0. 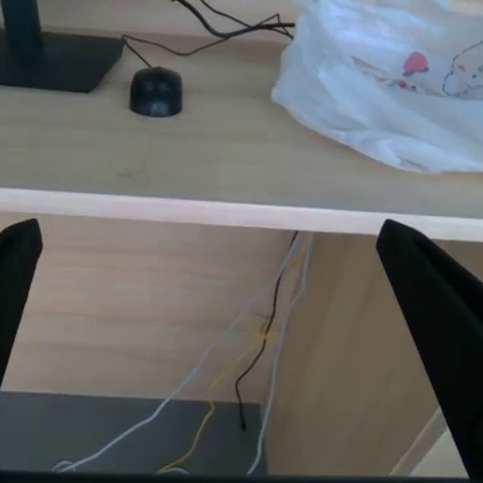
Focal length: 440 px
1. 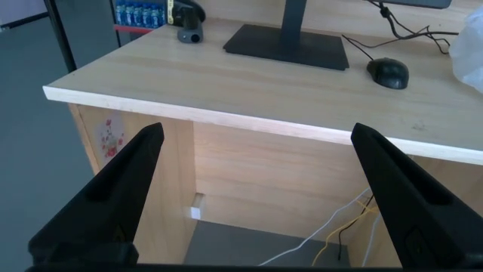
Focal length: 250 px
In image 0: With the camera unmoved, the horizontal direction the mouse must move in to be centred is right.
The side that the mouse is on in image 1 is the right.
